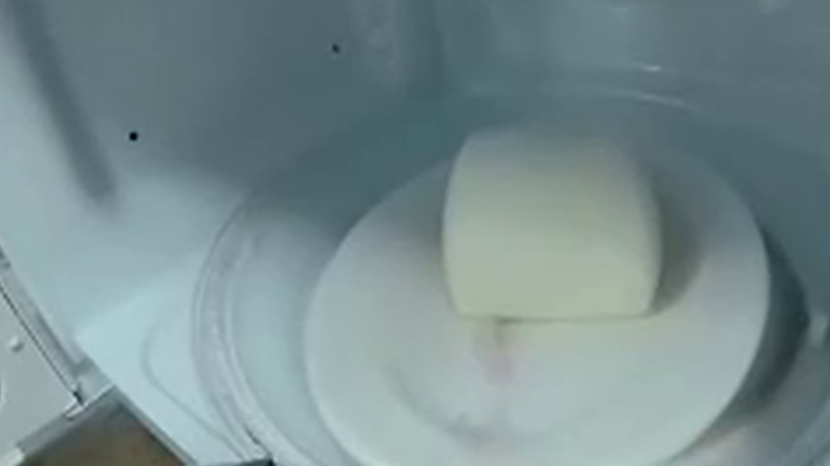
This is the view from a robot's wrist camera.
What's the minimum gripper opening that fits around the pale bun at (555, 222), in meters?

approx. 0.058 m

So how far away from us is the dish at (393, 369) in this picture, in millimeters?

approx. 147 mm

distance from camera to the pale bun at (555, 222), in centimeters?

approx. 13.8 cm

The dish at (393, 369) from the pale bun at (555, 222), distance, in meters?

approx. 0.061 m

